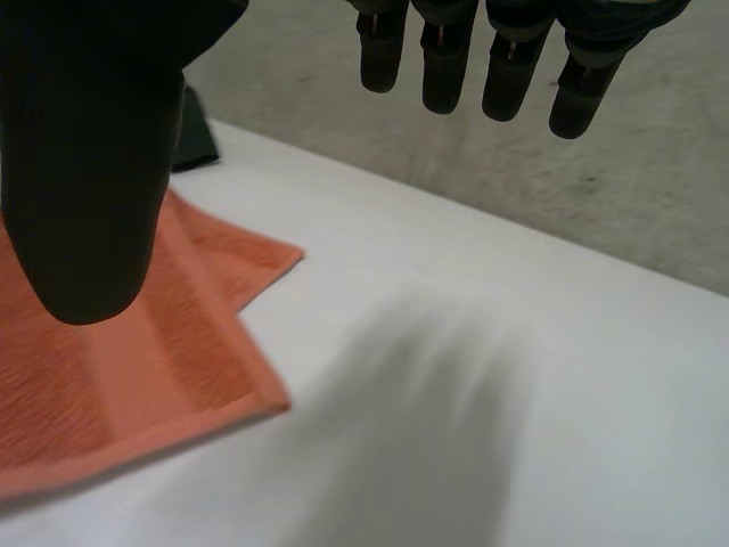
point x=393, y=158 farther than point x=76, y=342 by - 326 mm
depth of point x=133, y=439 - 257 mm
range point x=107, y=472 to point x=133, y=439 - 21 mm
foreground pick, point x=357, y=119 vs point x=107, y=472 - point x=107, y=472
